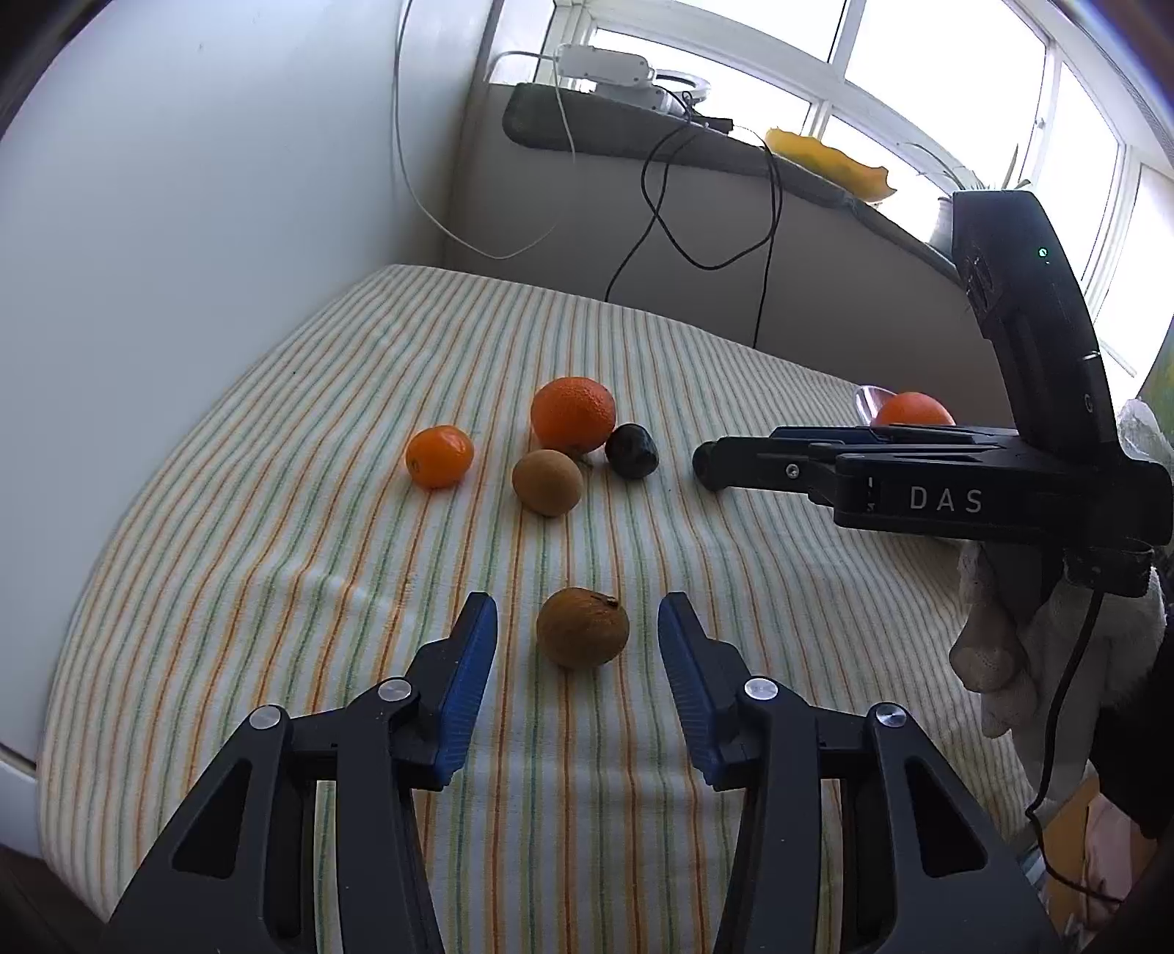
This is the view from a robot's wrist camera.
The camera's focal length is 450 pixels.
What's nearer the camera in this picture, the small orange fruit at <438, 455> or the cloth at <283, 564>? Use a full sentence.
Comparing the small orange fruit at <438, 455> with the cloth at <283, 564>, the nearer to the camera is the cloth.
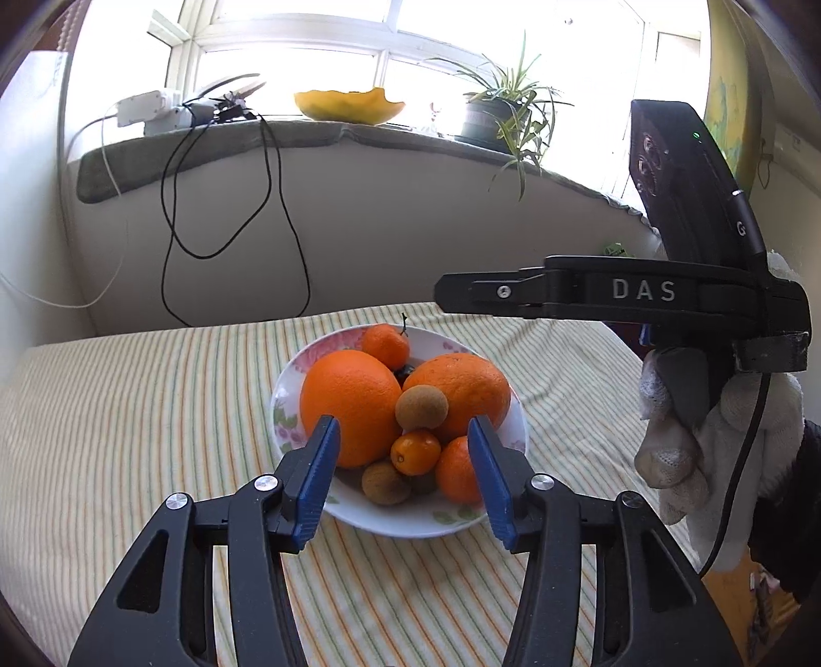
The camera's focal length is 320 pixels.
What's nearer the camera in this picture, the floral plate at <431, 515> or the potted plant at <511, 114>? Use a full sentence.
Comparing the floral plate at <431, 515> with the potted plant at <511, 114>, the nearer to the camera is the floral plate.
